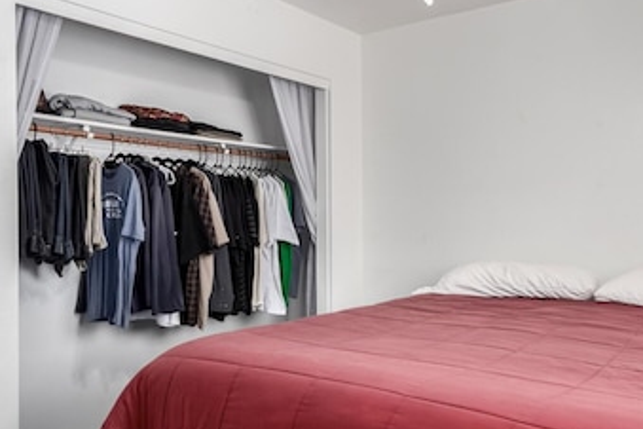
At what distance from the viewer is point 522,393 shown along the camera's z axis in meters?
1.24

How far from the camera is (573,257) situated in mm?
3094

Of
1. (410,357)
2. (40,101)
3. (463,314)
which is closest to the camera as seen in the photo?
(410,357)

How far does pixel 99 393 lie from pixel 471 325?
2256 millimetres

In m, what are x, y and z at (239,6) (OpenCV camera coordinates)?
(-0.43, -1.14, 3.28)

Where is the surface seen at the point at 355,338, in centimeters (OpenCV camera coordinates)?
(12, 41, 192)

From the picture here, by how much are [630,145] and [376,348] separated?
2.02 m

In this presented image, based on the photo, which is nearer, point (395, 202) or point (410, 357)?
point (410, 357)

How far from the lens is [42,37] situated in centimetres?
261

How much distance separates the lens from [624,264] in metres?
2.91

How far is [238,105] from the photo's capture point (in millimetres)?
4076

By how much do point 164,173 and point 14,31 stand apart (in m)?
1.04

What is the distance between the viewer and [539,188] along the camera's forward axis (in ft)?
10.6

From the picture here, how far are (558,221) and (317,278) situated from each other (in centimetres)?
159

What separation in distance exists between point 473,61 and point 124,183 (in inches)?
83.7

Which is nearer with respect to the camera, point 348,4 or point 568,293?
point 568,293

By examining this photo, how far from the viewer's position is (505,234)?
133 inches

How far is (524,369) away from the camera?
1466 millimetres

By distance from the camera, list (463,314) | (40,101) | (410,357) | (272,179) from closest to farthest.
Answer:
(410,357)
(463,314)
(40,101)
(272,179)

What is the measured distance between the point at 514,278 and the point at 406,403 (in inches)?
72.8

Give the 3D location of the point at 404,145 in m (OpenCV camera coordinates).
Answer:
(0.57, -0.46, 3.87)

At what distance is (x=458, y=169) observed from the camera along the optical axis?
142 inches

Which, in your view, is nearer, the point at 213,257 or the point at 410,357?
the point at 410,357
